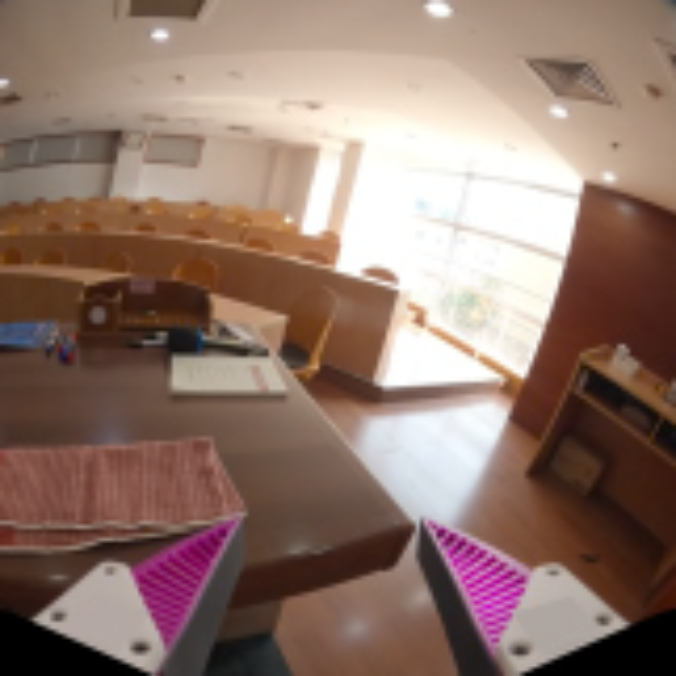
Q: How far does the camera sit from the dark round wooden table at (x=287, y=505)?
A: 48cm
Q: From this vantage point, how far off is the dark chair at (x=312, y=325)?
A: 251cm
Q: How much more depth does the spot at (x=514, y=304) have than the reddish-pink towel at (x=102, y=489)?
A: 389cm
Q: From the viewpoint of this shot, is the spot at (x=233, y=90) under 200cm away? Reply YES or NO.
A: NO
